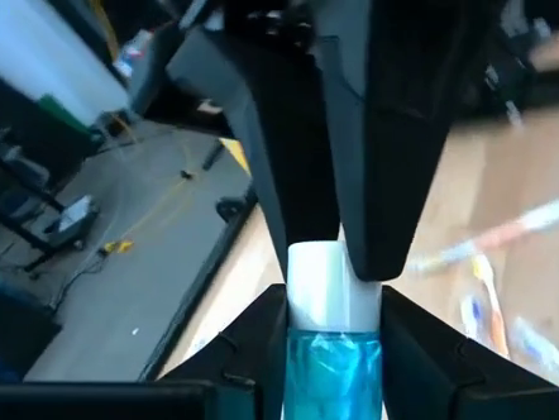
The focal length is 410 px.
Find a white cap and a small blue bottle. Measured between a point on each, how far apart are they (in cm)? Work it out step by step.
White cap: pixel (334, 301), depth ≈ 9.3 cm
Small blue bottle: pixel (331, 397), depth ≈ 9.0 cm
Difference in the image plane ≈ 2.1 cm
Depth difference = 9.3 - 9.0 = 0.3 cm
Total distance = √(difference in the image plane² + depth difference²) = √(2.1² + 0.3²) = 2.1 cm
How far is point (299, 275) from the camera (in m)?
0.097
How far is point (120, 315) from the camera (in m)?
2.376
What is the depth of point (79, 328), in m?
2.529
